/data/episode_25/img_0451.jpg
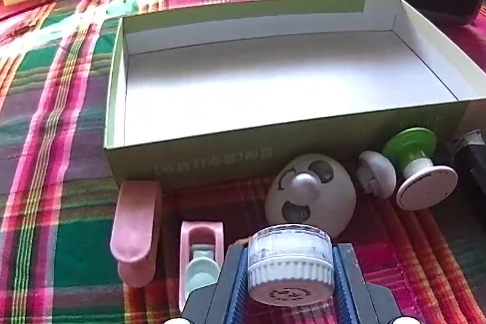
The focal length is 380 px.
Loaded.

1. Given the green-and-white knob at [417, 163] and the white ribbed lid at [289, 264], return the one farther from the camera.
The green-and-white knob.
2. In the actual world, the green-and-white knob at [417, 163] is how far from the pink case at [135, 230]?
About 5.4 inches.
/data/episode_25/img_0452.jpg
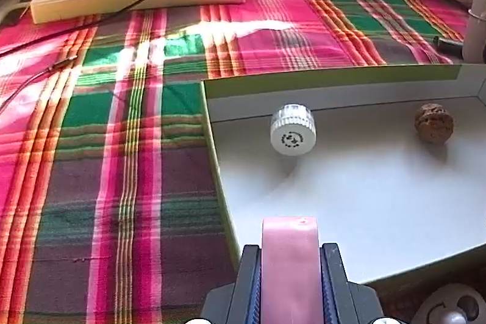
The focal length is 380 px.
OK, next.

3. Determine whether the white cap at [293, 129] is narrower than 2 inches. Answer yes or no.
Yes.
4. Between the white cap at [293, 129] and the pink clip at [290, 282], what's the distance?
About 4.9 inches.
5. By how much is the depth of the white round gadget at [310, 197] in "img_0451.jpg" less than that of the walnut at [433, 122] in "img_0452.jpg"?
2.8 inches.
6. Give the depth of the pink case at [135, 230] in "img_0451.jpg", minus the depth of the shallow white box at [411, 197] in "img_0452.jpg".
-2.9 inches.
